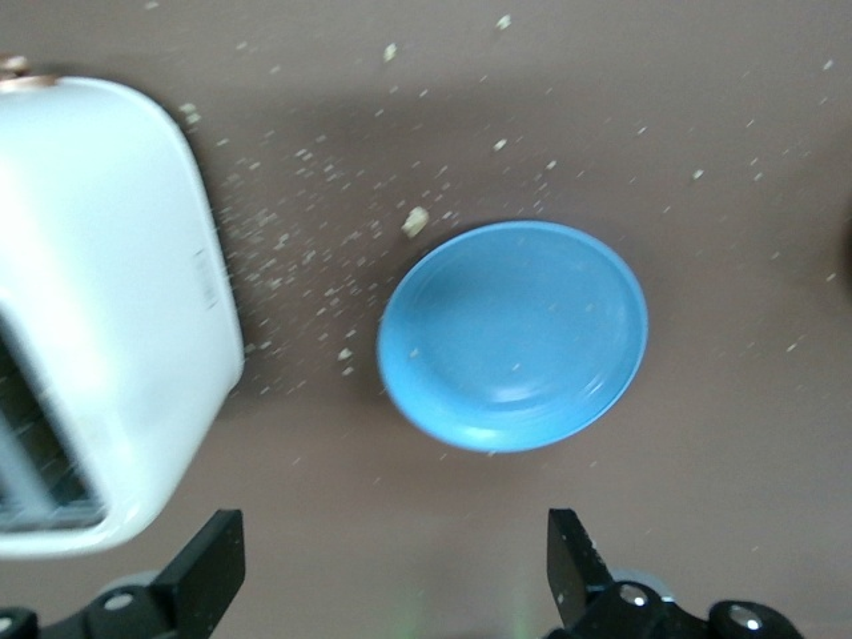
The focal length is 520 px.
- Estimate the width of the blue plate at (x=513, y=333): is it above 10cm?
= Yes
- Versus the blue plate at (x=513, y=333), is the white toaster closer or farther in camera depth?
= closer
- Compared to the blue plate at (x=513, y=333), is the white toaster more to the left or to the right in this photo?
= left
